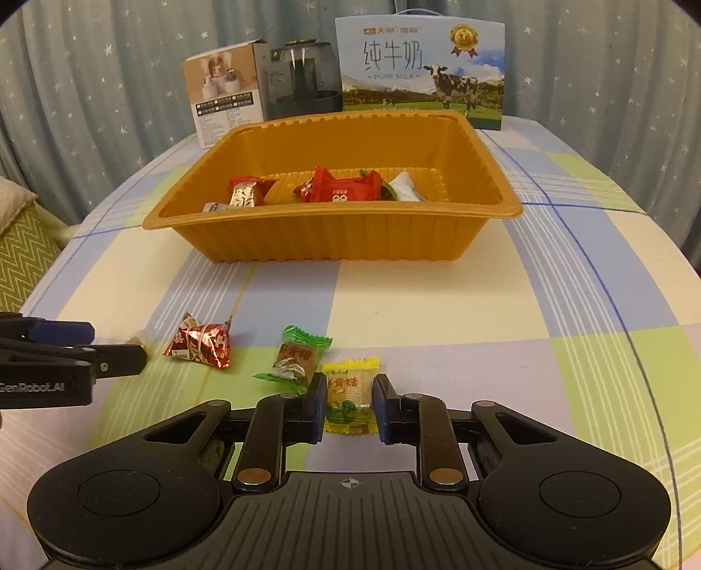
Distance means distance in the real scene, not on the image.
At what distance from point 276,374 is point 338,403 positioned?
5.7 cm

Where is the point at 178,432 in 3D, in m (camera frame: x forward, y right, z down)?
(0.073, -0.046, 0.034)

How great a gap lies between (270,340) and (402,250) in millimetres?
112

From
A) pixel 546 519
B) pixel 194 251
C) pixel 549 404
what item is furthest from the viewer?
pixel 194 251

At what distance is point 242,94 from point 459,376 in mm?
545

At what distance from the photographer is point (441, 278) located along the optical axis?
0.761 feet

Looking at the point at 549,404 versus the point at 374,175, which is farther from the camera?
the point at 374,175

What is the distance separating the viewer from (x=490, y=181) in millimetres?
210

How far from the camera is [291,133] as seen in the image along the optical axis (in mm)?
337

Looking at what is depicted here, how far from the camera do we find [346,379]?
138 mm

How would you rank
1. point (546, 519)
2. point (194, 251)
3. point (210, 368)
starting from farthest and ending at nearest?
point (194, 251), point (210, 368), point (546, 519)

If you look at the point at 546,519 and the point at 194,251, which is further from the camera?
the point at 194,251

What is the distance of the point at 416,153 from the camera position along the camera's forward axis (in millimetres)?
336

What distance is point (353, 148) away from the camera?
342 mm

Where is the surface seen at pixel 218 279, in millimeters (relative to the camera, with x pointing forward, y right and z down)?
(253, -108, -19)

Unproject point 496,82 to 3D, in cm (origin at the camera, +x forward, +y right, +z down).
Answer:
(41.2, 24.2, -36.5)

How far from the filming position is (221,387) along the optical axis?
0.600 feet

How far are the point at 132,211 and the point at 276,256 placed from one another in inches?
11.37

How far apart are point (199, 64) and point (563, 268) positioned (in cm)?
60.4

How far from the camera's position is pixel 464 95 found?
0.440 meters

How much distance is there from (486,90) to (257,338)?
1.707ft

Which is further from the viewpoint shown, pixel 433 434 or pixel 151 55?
pixel 151 55

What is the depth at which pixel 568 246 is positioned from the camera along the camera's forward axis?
0.247 metres
